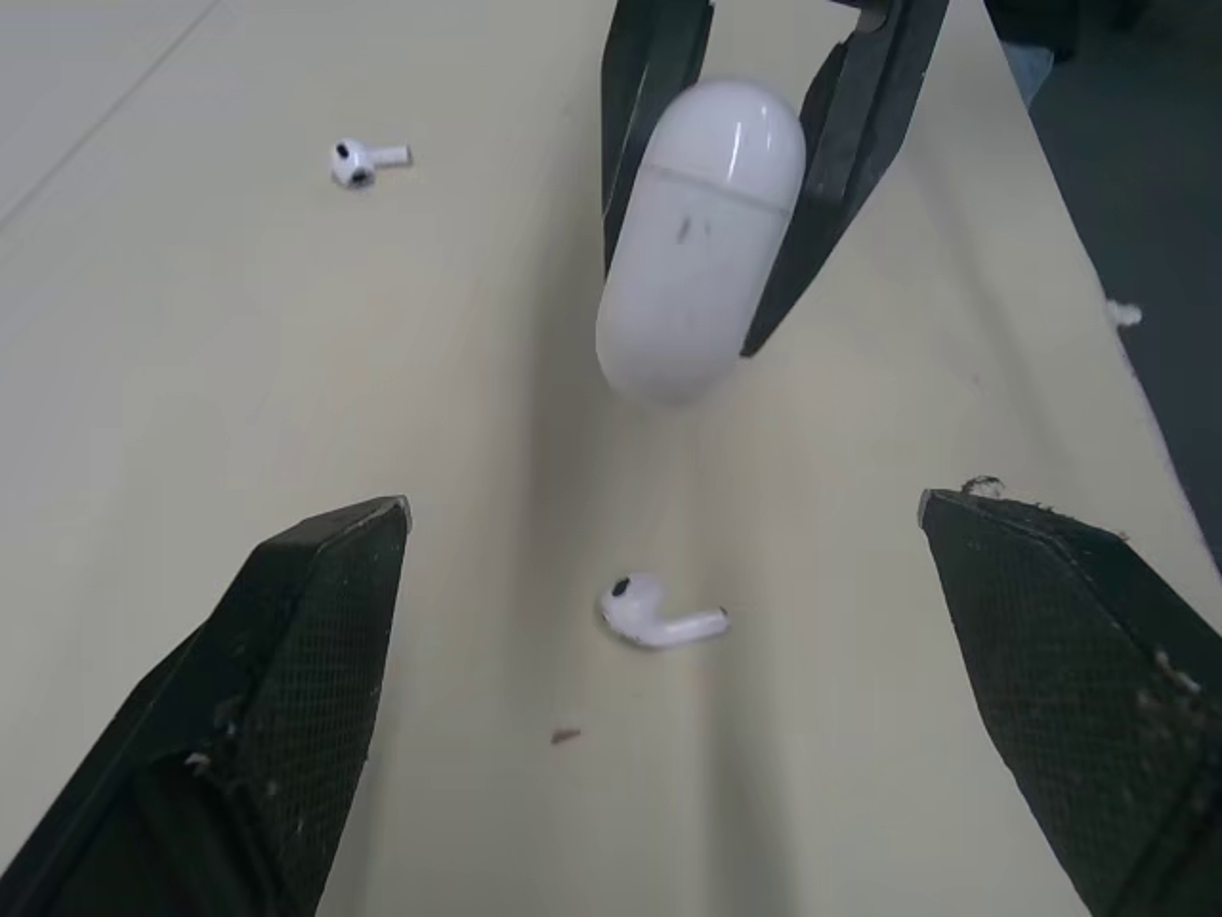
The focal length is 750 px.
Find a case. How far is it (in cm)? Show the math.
Pixel: (699, 228)
Edges: (640, 398), (754, 86)
Size in the image = √((754 - 640)² + (398 - 86)²) = 332 px
True size ≈ 4.0 cm
Depth = focal length × true size / size in the image = 750 × 4.0 / 332 = 9.0 cm
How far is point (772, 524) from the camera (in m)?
0.20
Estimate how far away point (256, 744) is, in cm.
6.0
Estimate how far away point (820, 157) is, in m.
0.10
